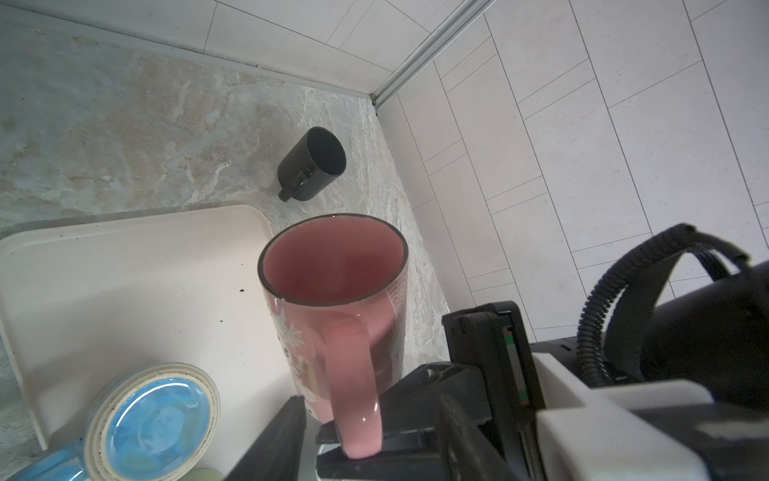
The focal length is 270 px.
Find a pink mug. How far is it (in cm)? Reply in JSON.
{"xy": [353, 321], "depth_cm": 12.2}
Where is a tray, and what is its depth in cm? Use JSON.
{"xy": [121, 296], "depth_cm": 29.4}
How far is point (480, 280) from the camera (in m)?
0.76
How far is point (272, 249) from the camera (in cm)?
16.1
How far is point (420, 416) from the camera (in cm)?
11.7
